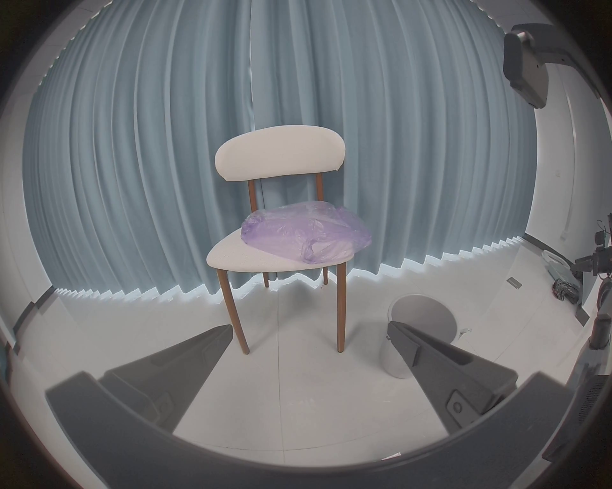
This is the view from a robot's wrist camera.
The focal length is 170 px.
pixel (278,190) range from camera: 0.72m
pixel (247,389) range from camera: 0.43m
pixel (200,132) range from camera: 0.51m
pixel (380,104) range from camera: 0.55m
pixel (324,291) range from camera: 0.87m
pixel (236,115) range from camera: 0.55m
